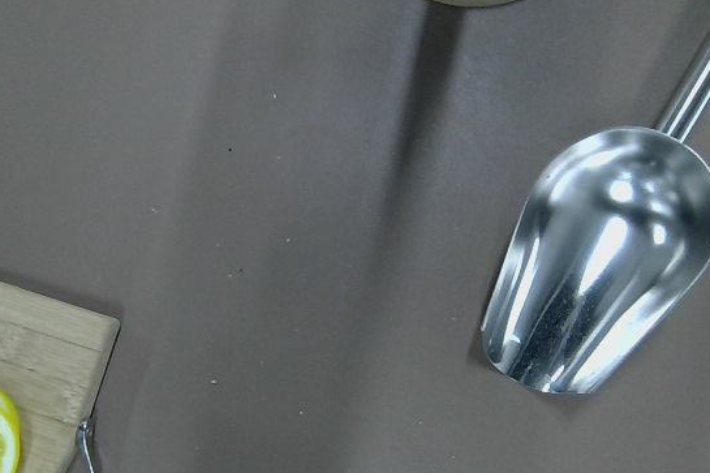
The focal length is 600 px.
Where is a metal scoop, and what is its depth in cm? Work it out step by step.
Pixel: (601, 262)
Edge pixels: (572, 145), (707, 266)
Size in pixels = sqrt((707 - 572)^2 + (266 - 145)^2) = 181 px
Real size: about 9.4 cm
Distance = focal length * real size / size in pixels = 600 * 9.4 / 181 = 31.2 cm
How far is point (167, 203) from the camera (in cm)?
37.3
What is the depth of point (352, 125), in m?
0.371
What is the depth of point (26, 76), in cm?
38.8
